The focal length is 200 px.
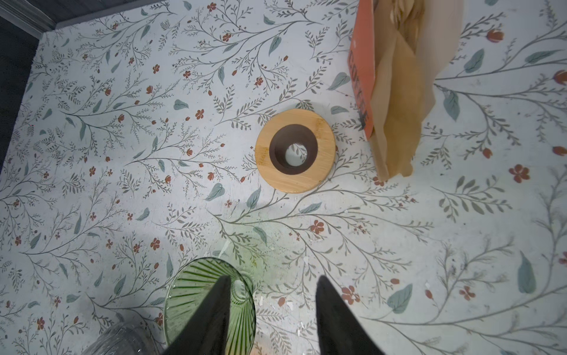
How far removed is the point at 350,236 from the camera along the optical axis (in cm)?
23.2

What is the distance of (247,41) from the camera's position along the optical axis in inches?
12.73

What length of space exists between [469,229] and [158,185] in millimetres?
406

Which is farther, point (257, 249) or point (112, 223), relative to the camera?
point (112, 223)

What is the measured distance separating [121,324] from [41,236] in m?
0.256

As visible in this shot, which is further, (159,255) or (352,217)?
(159,255)

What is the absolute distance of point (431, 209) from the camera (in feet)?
0.706

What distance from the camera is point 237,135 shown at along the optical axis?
298 mm

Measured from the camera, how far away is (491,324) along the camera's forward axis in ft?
0.611

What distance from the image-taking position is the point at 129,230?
320 mm

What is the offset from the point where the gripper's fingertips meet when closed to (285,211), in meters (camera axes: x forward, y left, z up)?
(0.165, -0.016, 0.004)

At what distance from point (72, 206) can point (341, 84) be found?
50.1cm

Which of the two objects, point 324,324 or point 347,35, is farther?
point 347,35

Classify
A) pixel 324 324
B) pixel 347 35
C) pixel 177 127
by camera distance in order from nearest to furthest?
pixel 324 324
pixel 347 35
pixel 177 127

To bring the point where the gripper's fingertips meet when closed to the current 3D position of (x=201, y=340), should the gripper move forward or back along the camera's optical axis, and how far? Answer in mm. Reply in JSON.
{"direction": "back", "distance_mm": 36}

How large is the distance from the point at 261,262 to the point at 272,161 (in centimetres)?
12.1

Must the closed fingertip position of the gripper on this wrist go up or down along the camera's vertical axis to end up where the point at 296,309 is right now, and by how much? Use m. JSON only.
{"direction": "down", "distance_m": 0.100}

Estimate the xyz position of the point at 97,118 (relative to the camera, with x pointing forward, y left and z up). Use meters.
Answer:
(0.390, 0.346, 0.100)

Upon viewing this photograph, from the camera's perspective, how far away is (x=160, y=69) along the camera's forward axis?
14.42 inches

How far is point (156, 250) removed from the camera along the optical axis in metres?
0.300

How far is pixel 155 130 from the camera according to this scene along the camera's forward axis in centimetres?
34.4

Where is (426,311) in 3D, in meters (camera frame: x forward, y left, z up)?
(0.201, -0.156, -0.131)

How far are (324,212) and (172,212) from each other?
225mm

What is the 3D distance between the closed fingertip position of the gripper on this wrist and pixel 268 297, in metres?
0.177

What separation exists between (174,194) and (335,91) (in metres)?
0.276

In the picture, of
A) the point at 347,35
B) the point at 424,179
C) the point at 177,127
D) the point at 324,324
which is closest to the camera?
the point at 324,324

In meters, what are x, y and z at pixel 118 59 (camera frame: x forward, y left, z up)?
(0.404, 0.315, 0.216)
